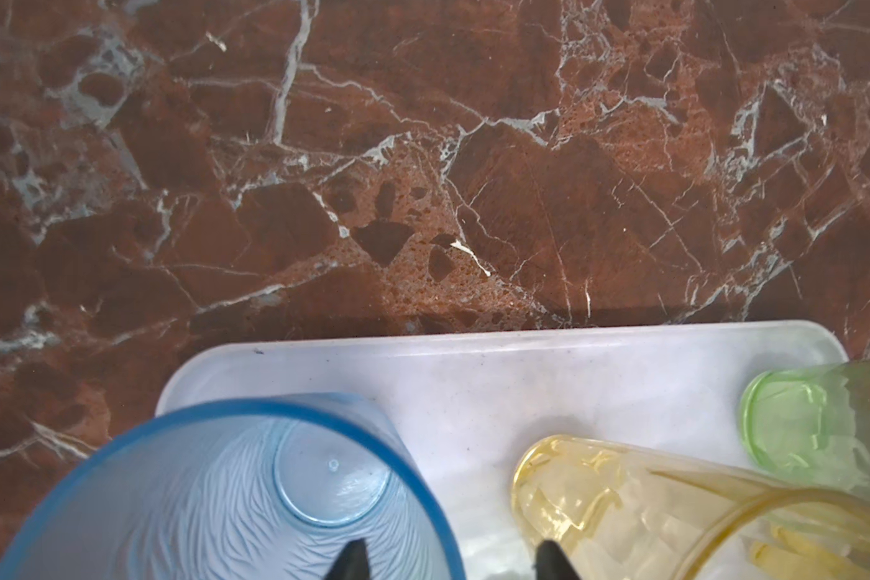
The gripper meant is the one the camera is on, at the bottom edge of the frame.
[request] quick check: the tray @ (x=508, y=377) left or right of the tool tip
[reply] right
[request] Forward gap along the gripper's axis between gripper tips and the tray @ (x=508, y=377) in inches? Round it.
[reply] 5 in
